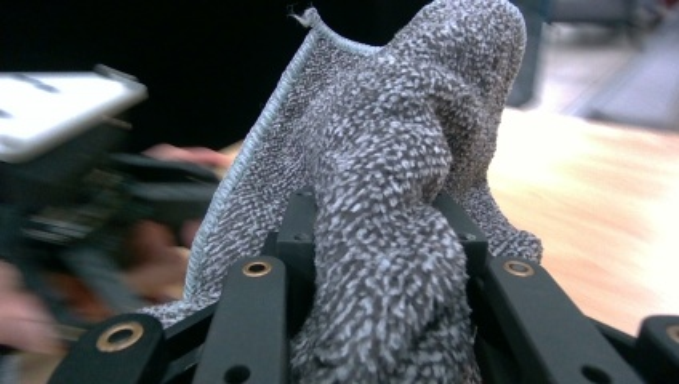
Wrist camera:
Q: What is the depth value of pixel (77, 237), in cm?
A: Around 15.4 centimetres.
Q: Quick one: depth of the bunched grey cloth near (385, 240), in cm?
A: I'd say 7.1 centimetres.
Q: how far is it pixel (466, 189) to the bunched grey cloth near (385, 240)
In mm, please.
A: Somewhere around 69 millimetres.
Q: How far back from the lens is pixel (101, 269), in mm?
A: The depth is 150 millimetres.
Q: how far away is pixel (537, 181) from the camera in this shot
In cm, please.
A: Roughly 34.8 centimetres.
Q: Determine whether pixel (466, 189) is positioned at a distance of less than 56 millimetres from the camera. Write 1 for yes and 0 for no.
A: 0
